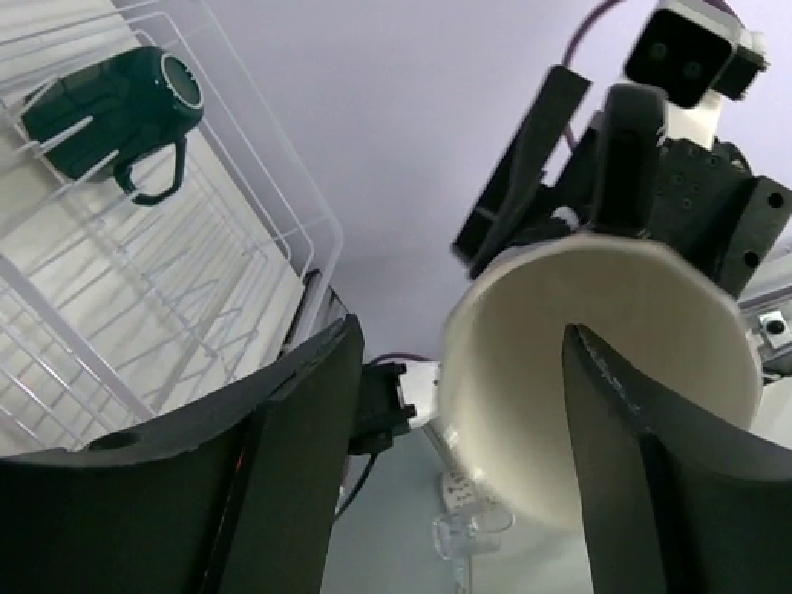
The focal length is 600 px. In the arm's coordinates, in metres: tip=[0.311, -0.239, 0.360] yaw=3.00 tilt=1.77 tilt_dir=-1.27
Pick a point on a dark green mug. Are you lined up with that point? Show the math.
Dark green mug: pixel (141, 97)
Spot straight below the gripper: left of the image
Offset right in the image ≈ -0.123 m, ignoring height (the point only appears right of the landing spot because of the viewpoint)
Offset up in the image ≈ 0.328 m
Image right, in the arm's axes = (cos(yaw), sin(yaw)) = (cos(3.00), sin(3.00)) = (-0.990, 0.141)
Image up, in the arm's axes = (-sin(yaw), cos(yaw)) = (-0.141, -0.990)
Move = offset right × image right + offset up × image up = -0.123 × (-0.990, 0.141) + 0.328 × (-0.141, -0.990) = (0.076, -0.342) m
Goal = tip + move = (0.311, -0.239) + (0.076, -0.342) = (0.387, -0.581) m
Length of the move = √(0.076² + (-0.342)²) = 0.350 m
Lined up (within 0.02 m)? 0.350 ≥ 0.02, so no
